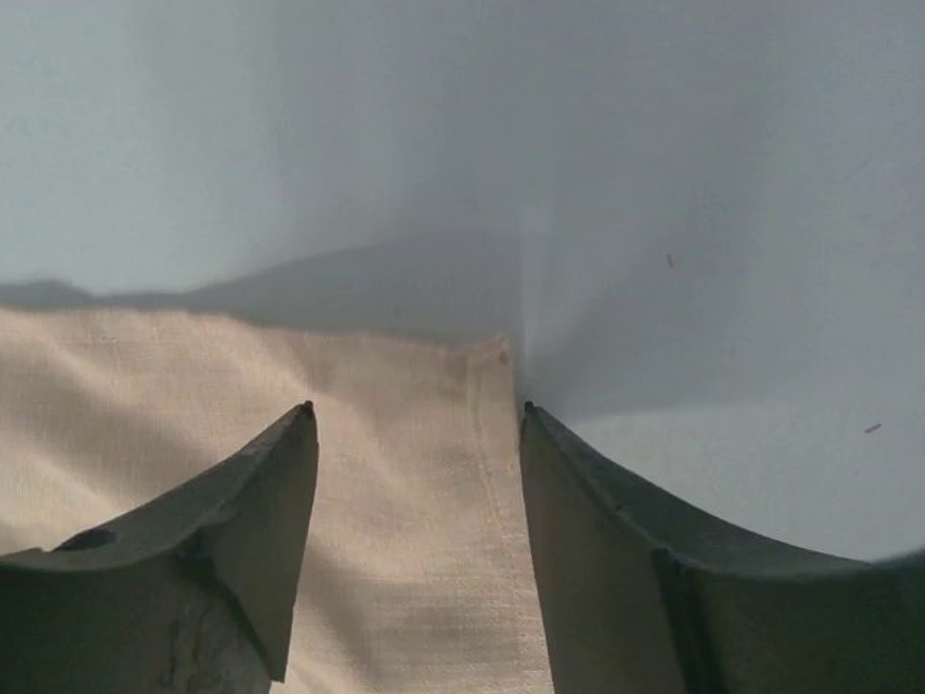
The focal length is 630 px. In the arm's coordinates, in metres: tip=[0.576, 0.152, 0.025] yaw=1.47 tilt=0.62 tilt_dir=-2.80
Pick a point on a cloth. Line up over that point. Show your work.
Cloth: at (3, 422)
Where the gripper would land: (430, 399)
Error right in the picture ≈ -0.146 m
Error up in the picture ≈ -0.026 m
Picture right, in the arm's axes = (cos(yaw), sin(yaw)) = (cos(1.47), sin(1.47)) = (0.101, 0.995)
Picture up, in the arm's axes = (-sin(yaw), cos(yaw)) = (-0.995, 0.101)
Move = error right × picture right + error up × picture up = -0.146 × (0.101, 0.995) + (-0.026) × (-0.995, 0.101) = (0.011, -0.148) m
New position = tip + move = (0.576, 0.152) + (0.011, -0.148) = (0.587, 0.004) m
Distance to move = √(0.011² + (-0.148)²) = 0.148 m
Lined up before the move (within 0.02 m)? 0.148 ≥ 0.02, so no
